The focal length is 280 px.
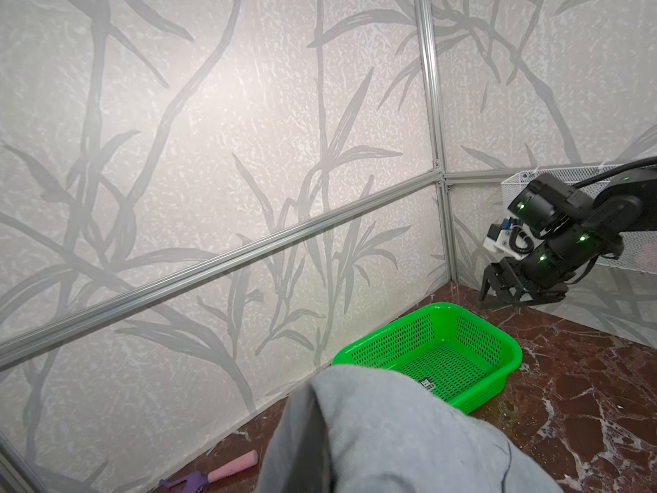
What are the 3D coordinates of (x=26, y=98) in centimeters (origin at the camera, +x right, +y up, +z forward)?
(-49.5, 22.7, 47.5)

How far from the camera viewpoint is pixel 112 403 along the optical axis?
599 millimetres

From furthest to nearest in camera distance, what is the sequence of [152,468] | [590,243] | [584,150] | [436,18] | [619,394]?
[436,18]
[152,468]
[584,150]
[619,394]
[590,243]

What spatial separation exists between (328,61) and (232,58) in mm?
240

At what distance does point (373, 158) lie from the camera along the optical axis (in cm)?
82.8

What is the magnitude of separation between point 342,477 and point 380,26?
3.109ft

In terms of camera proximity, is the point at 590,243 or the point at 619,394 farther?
the point at 619,394

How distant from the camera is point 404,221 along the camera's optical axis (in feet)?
3.044

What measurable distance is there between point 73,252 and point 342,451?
0.668 m

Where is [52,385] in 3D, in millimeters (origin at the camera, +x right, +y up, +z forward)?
(-521, -247, 545)

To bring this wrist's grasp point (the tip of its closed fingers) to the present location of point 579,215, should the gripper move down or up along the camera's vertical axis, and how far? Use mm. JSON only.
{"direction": "up", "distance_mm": 90}

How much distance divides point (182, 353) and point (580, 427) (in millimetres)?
817

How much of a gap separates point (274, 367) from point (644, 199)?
783 millimetres

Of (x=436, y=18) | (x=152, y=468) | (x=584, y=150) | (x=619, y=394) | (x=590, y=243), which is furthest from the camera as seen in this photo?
(x=436, y=18)

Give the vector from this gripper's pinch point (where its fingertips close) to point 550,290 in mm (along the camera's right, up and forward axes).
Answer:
(356, -16, 337)

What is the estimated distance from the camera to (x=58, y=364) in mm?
545

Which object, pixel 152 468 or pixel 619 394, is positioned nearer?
pixel 619 394

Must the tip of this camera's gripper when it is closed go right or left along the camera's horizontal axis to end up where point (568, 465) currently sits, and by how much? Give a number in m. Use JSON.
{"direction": "right", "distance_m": 0.396}

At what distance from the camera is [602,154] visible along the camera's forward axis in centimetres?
58.9

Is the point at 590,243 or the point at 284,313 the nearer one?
the point at 590,243

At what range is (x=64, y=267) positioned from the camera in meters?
0.530

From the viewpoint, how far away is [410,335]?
743 mm

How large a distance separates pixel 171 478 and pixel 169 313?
34.9 cm

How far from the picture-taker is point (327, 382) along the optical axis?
8.6cm

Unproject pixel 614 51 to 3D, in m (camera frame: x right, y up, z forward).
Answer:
(0.568, 0.361, 0.522)

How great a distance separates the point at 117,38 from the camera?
514mm

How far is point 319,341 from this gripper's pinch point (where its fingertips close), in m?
0.769
